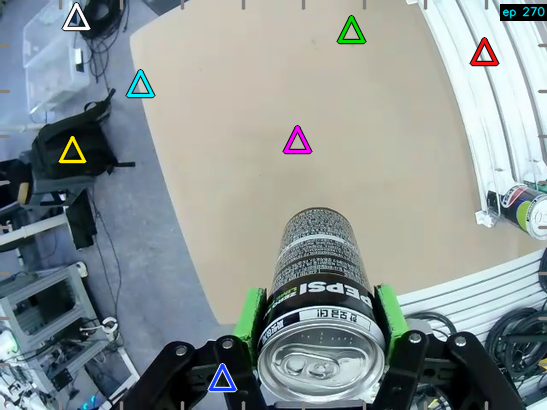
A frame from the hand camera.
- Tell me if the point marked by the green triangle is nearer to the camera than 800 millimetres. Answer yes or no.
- Yes
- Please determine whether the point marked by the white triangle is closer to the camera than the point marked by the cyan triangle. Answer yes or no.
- No
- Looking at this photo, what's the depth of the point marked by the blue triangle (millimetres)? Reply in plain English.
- From the lens, the point marked by the blue triangle is about 87 millimetres away.
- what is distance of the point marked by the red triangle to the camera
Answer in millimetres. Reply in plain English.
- As far as I can tell, the point marked by the red triangle is 354 millimetres from the camera.
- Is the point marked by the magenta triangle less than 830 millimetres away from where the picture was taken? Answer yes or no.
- Yes
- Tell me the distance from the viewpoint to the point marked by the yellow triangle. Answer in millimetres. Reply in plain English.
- Measured from the camera, the point marked by the yellow triangle is 1286 millimetres away.
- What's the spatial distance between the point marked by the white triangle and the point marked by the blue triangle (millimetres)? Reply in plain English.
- The actual distance between the point marked by the white triangle and the point marked by the blue triangle is close to 2230 millimetres.
